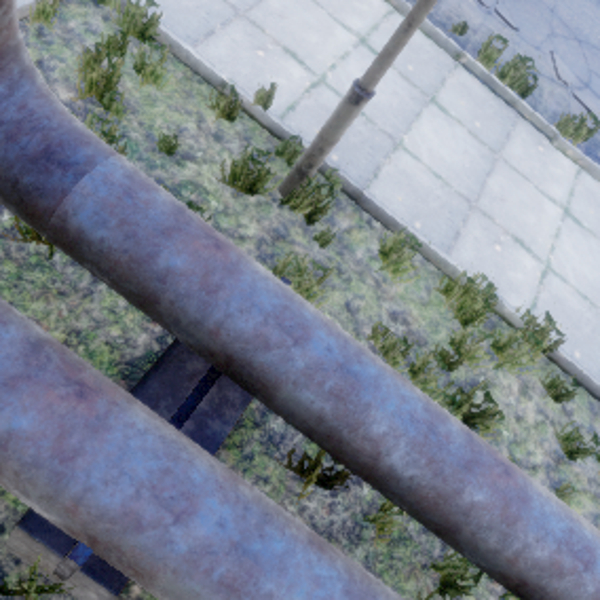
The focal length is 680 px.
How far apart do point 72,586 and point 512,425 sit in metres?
3.51

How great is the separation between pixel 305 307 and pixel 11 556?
1.96 meters

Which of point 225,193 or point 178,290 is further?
point 225,193

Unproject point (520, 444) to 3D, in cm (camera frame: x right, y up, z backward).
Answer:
(185, -117, -555)

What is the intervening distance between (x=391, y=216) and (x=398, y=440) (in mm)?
2798

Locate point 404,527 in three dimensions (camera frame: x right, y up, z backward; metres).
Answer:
(0.75, -1.54, -4.77)

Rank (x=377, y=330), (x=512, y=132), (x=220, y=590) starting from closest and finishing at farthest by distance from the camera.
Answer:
(x=220, y=590) < (x=377, y=330) < (x=512, y=132)

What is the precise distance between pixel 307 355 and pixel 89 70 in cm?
292

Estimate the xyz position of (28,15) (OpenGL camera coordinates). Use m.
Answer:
(-2.10, 2.25, -5.37)

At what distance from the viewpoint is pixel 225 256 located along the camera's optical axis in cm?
357

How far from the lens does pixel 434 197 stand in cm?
651

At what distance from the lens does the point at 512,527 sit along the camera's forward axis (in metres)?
3.61

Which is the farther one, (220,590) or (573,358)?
(573,358)

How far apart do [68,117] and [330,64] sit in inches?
150

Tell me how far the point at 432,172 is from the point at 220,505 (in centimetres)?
459

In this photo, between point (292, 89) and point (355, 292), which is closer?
point (355, 292)

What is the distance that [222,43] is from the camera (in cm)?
622

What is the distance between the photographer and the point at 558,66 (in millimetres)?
8786

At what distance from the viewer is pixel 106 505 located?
288cm

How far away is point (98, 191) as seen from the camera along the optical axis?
3444 millimetres

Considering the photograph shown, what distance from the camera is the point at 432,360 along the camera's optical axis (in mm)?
5553

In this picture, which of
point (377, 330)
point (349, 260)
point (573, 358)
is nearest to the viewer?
point (377, 330)

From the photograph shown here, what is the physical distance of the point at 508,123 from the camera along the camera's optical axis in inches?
303
